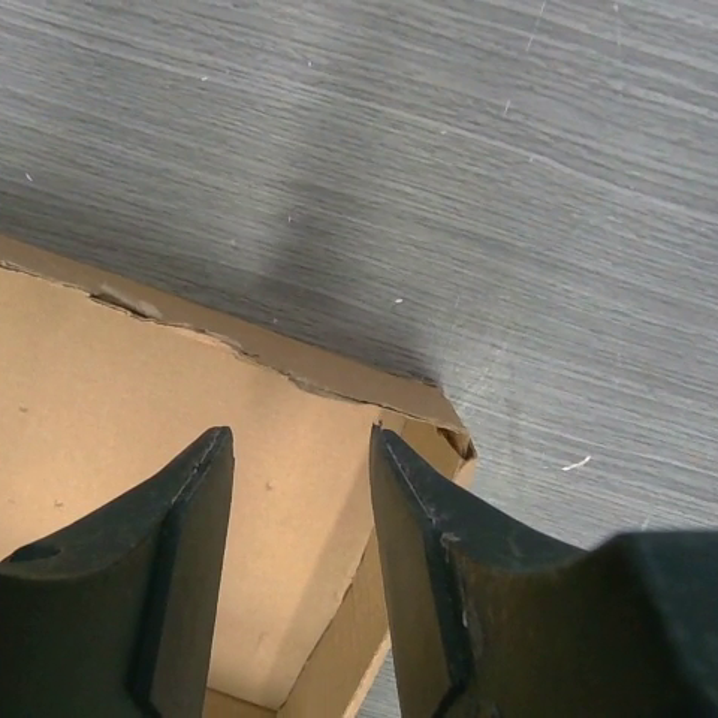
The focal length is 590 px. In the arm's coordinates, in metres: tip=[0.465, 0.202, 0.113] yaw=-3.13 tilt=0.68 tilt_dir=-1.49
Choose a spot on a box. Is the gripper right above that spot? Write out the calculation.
Box: pixel (51, 377)
Spot straight below the gripper: (304, 401)
Gap right in the picture ≈ -0.112 m
Gap up in the picture ≈ -0.007 m (as if seen from straight overhead; perspective puts the point's pixel above the landing spot)
Picture right, in the arm's axes = (cos(yaw), sin(yaw)) = (cos(-3.13), sin(-3.13)) = (-1.000, -0.012)
Picture up, in the arm's axes = (-sin(yaw), cos(yaw)) = (0.012, -1.000)
Move = gap right × picture right + gap up × picture up = -0.112 × (-1.000, -0.012) + (-0.007) × (0.012, -1.000) = (0.112, 0.008) m
New position = tip + move = (0.465, 0.202) + (0.112, 0.008) = (0.577, 0.210) m
Length of the move = √(0.112² + 0.008²) = 0.112 m
Lined up (within 0.02 m)? 0.112 ≥ 0.02, so no
